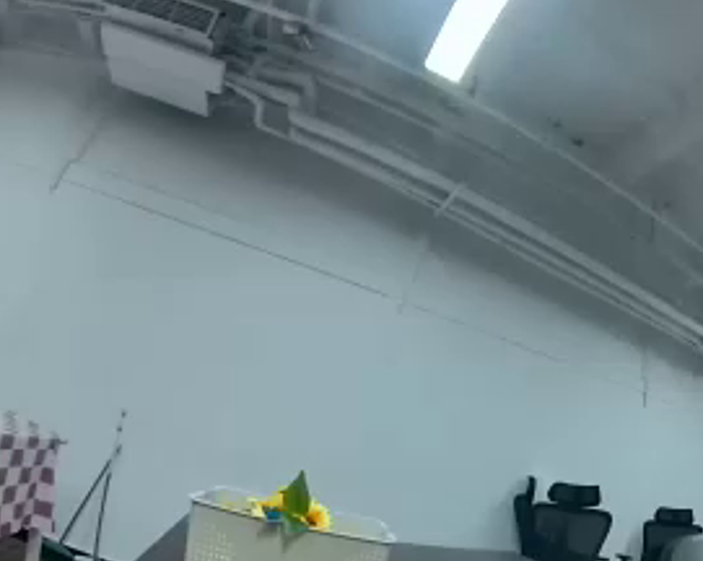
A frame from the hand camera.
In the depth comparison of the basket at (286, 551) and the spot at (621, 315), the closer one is the basket at (286, 551).
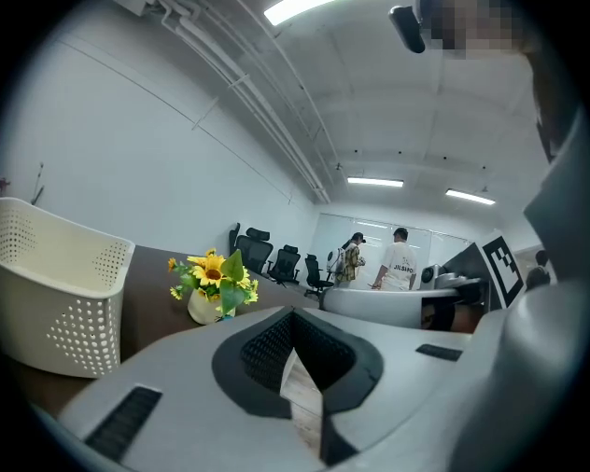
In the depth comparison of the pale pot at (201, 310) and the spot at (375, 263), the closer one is the pale pot at (201, 310).
